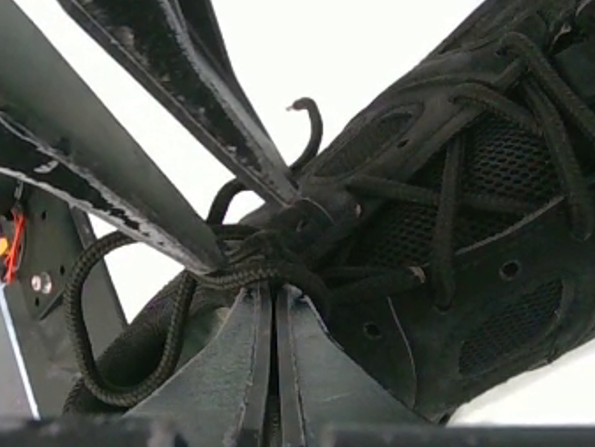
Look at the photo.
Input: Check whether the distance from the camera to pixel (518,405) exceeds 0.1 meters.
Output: Yep.
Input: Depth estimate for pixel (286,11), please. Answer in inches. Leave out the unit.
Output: 11.8
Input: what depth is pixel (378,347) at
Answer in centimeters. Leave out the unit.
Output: 14.7
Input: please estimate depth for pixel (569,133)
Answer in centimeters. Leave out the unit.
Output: 14.0
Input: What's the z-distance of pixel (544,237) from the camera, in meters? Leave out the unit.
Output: 0.137
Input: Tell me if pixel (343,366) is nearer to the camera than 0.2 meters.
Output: Yep.
